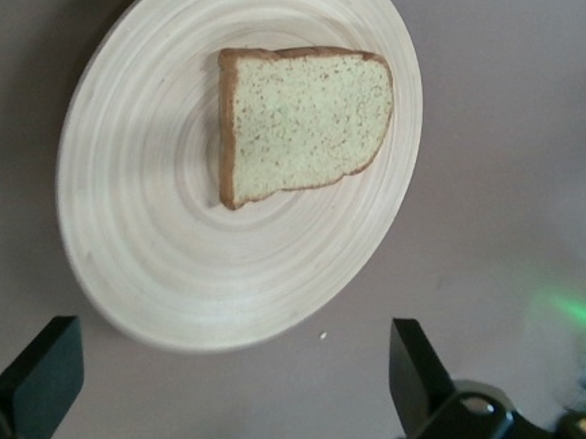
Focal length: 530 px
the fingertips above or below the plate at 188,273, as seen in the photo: below
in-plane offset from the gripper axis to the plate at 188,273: 4.9 centimetres left, 4.6 centimetres down
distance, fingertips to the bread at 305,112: 23.7 centimetres
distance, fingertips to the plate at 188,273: 22.6 centimetres
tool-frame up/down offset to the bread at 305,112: 7.1 centimetres up
